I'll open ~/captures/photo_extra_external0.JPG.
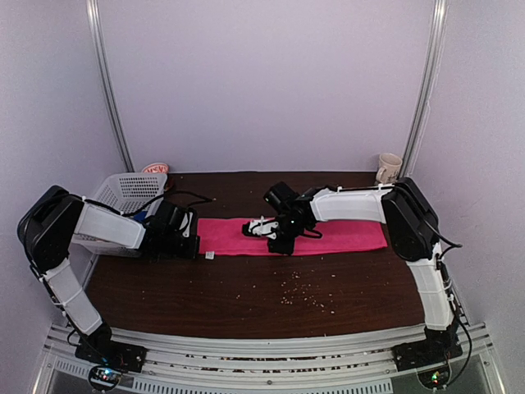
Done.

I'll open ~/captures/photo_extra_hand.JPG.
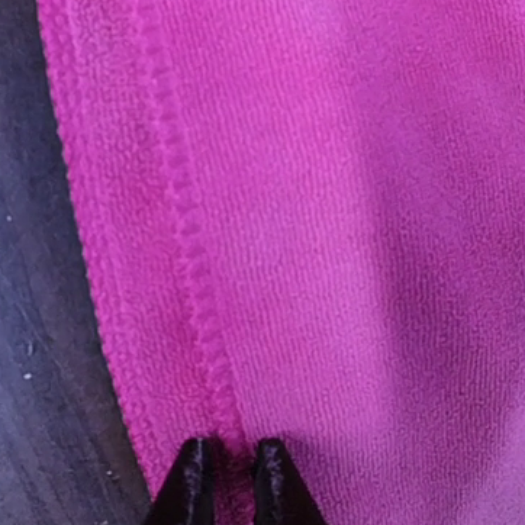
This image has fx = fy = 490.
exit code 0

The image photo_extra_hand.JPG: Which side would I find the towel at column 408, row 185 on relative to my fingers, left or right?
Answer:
Right
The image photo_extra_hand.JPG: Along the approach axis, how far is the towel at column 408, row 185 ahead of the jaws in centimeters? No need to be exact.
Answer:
3 cm
